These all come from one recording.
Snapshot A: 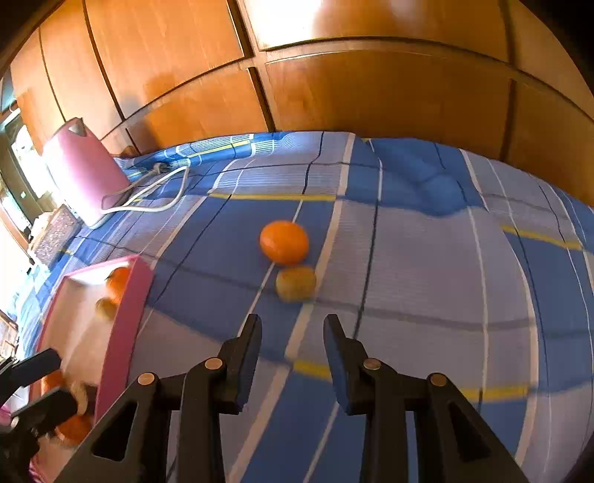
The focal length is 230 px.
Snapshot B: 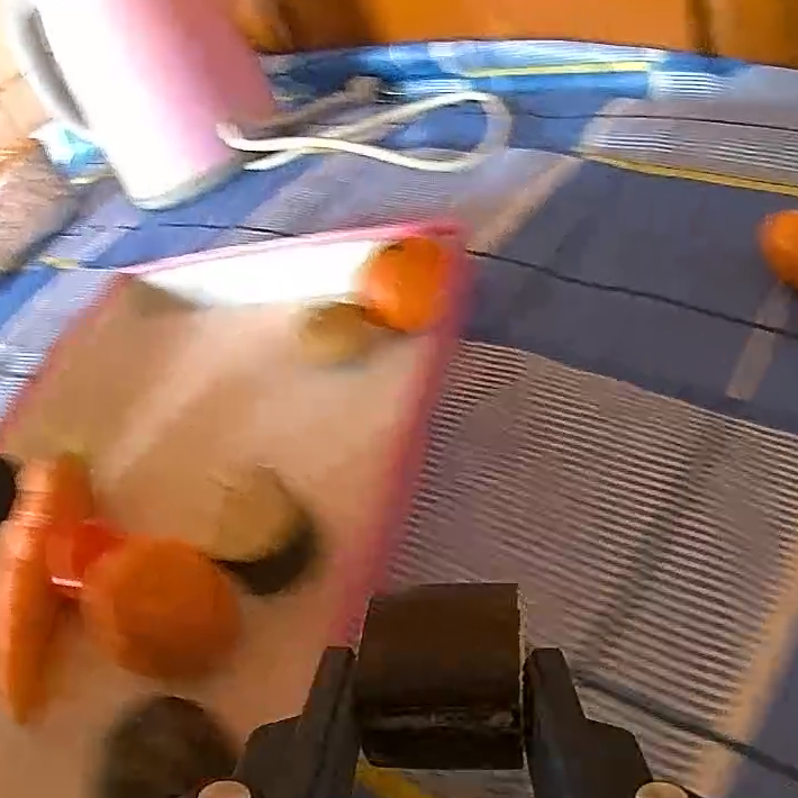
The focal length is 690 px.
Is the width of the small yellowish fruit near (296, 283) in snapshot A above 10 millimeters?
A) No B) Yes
B
